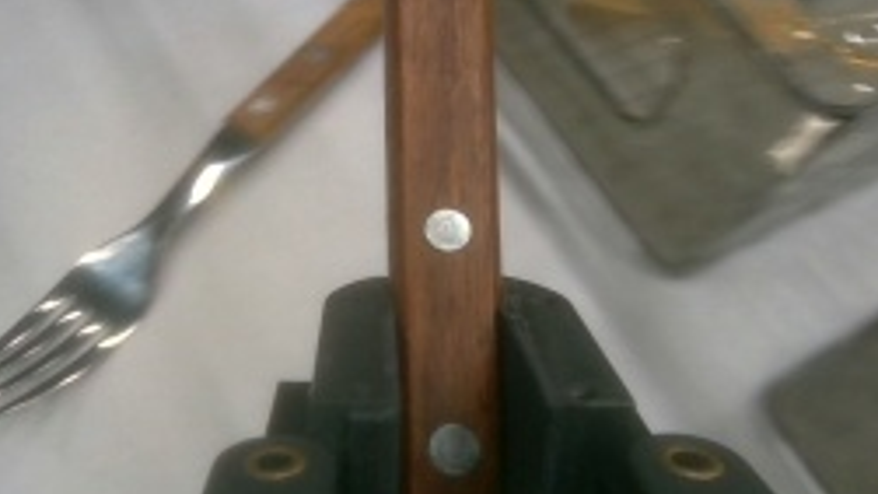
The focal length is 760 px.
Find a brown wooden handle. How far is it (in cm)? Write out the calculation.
Position in the image: (442, 166)
Edges: (391, 199), (500, 196)
Size in the image = √((500 - 391)² + (199 - 196)²) = 109 px
Real size ≈ 1.3 cm
Depth = focal length · real size / size in the image = 760 · 1.3 / 109 = 9.1 cm
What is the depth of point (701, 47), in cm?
17.6
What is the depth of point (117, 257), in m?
0.208
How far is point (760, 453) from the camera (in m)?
0.204
